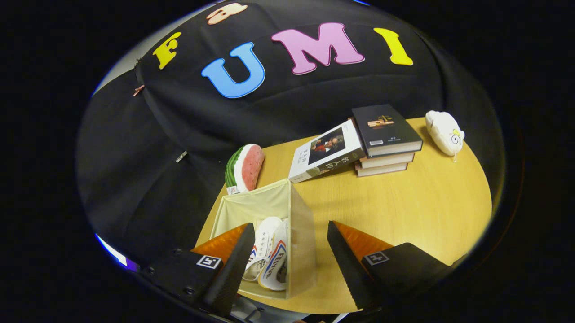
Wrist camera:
<question>Point (234, 124) — depth in centimetres? Digits only.</question>
<answer>82.5</answer>
<question>Is it the case that the table located at (404, 215) is closer to the camera than point (208, 226)? (Y/N)</question>
<answer>Y.</answer>
<question>Estimate the camera's range to the storage box located at (301, 224). Use centimetres. Digits only.</question>
<answer>28.9</answer>
<question>Give me the depth of the white-covered book located at (325, 150). Use centimetres. Digits only.</question>
<answer>47.8</answer>
